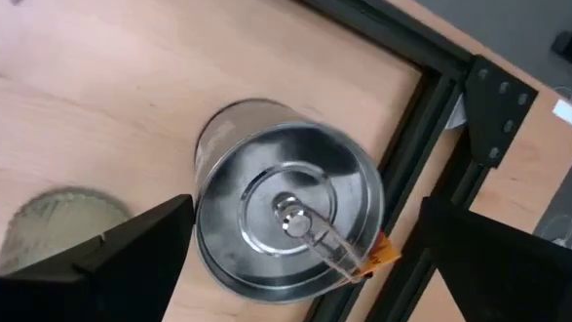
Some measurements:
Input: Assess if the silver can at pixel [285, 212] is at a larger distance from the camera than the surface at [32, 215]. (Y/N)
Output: N
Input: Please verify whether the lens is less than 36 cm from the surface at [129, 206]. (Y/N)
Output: Y
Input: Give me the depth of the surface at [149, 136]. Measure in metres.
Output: 0.184
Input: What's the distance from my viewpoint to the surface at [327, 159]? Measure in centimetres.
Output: 12.6
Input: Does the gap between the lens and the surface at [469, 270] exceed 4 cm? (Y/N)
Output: Y
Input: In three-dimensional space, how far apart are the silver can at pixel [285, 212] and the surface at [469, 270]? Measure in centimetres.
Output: 6.4
